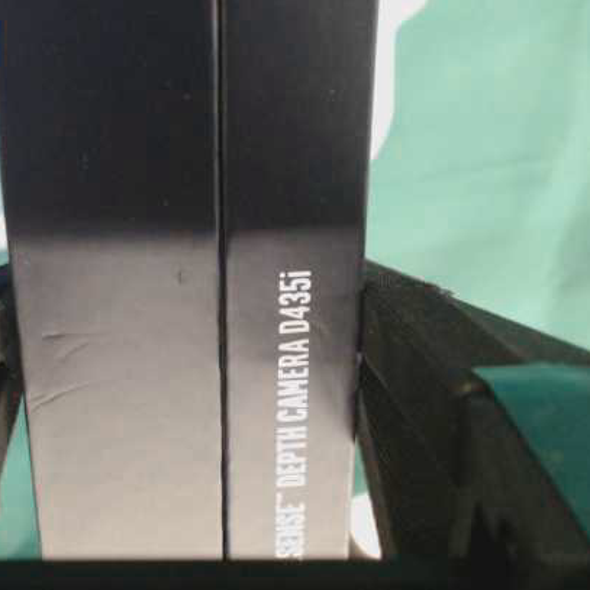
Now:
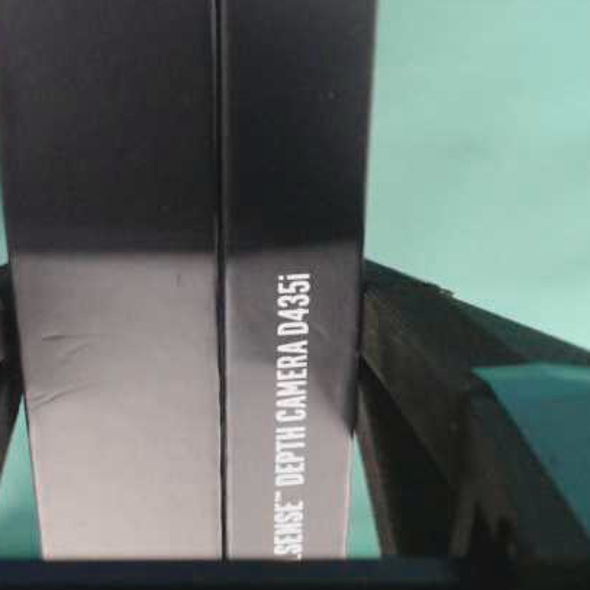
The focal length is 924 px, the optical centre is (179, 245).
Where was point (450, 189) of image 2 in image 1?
hidden
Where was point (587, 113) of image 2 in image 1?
hidden
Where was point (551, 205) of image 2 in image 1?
hidden
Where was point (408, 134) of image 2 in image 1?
hidden
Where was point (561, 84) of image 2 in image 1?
hidden
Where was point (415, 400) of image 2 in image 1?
on the gripper
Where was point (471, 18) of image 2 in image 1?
hidden
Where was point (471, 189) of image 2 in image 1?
hidden
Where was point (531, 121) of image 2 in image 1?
hidden
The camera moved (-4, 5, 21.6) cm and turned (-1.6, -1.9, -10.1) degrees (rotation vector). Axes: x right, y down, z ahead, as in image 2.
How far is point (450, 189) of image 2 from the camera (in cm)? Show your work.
Same point in image 1: hidden, so can't triangulate
Estimated depth: about 30.5 cm
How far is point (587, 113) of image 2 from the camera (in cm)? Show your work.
Same point in image 1: hidden, so can't triangulate
Estimated depth: about 29.6 cm
